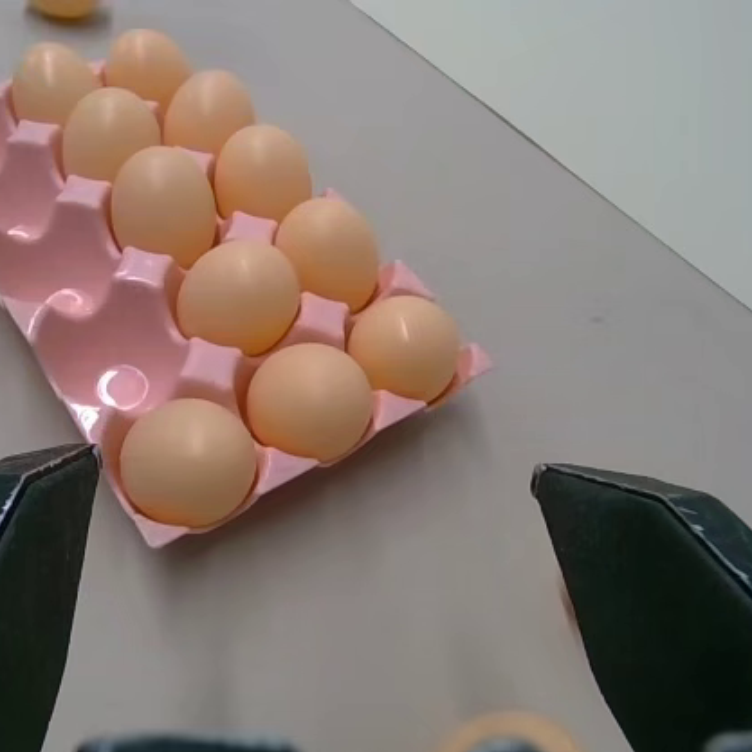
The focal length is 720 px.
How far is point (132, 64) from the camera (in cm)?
31.2
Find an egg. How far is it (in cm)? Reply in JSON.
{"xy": [190, 451], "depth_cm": 19.7}
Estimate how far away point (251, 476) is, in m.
0.20
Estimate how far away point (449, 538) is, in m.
0.23
